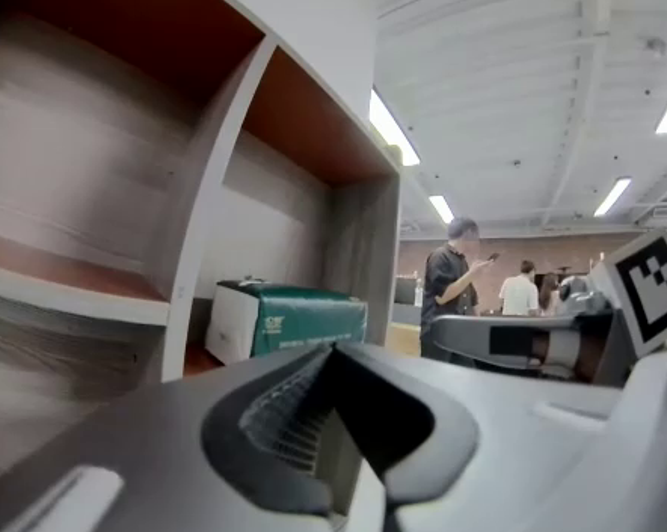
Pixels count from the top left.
What's the depth of the surface at (x=447, y=137) in this frame? (Unit: cm) Roughly is fine.
218cm

Work out how far the surface at (x=267, y=234) is from the surface at (x=195, y=311). (Unit: cm) Roughly is fine.
13cm

The surface at (x=168, y=369) is how far from the camera? (Unit: cm) Roughly is fine.
10cm

Distance of the surface at (x=195, y=311) from the lens? (Unit: cm) Roughly is fine.
23cm

Estimate how far the surface at (x=168, y=369) lies from the surface at (x=362, y=92) in the physical scene. (Unit: cm) Roughly is fine.
66cm

Find the distance between the surface at (x=489, y=241) and the surface at (x=138, y=275). (Unit: cm) Roughly is fine.
521cm

